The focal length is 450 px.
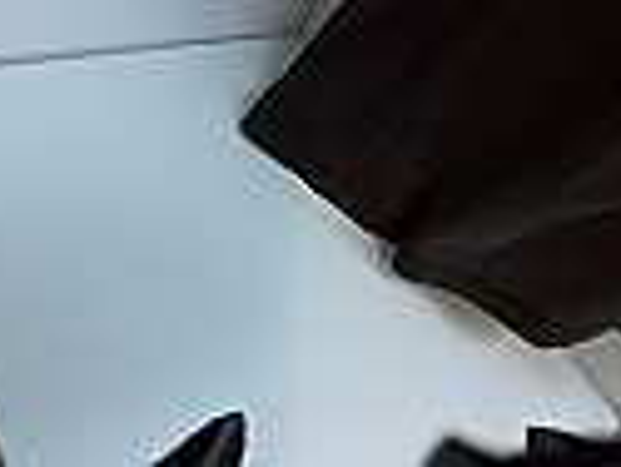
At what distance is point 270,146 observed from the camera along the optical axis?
0.357m

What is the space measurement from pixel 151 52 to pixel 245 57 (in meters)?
0.092

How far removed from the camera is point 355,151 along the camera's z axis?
14.02 inches

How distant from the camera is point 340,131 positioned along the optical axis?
35.1 cm

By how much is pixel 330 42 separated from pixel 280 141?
8.1cm

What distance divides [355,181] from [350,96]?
65 mm

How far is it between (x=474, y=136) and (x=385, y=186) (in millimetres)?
75

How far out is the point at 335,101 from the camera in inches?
13.47

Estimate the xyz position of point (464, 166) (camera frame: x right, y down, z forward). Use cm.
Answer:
(11.4, -5.0, 33.6)

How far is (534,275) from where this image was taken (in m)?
0.347

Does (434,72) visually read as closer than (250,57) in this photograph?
Yes

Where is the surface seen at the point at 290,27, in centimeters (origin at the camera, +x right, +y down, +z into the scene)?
(-2.1, -21.8, 47.7)

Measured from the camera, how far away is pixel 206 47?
1.329 feet

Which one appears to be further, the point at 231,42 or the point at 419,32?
the point at 231,42

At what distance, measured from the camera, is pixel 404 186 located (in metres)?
0.358

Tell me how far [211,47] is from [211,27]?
1.7 cm

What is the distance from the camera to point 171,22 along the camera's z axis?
14.43 inches

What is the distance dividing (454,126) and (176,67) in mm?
229

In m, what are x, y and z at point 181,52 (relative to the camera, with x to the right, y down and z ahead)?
(-0.112, -0.156, 0.385)

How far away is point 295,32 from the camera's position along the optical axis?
488 millimetres
